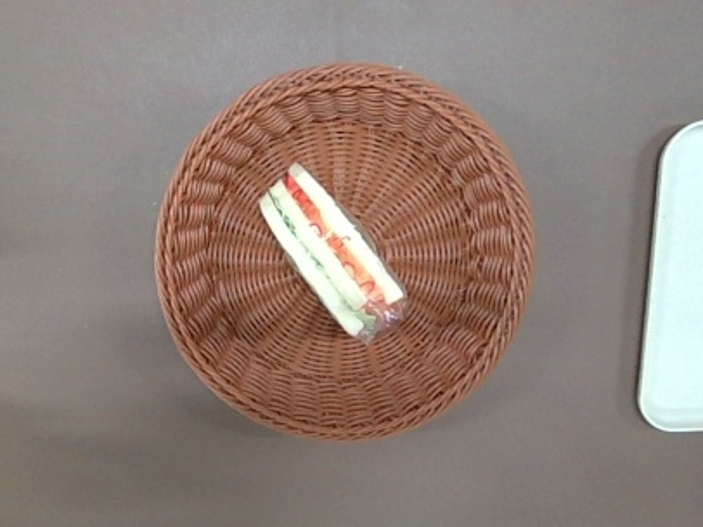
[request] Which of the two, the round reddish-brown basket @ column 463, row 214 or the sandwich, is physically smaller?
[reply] the sandwich
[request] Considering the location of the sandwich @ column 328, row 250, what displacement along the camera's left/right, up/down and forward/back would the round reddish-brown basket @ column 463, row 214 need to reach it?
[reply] left by 11.5 cm, down by 3.8 cm, back by 6.6 cm
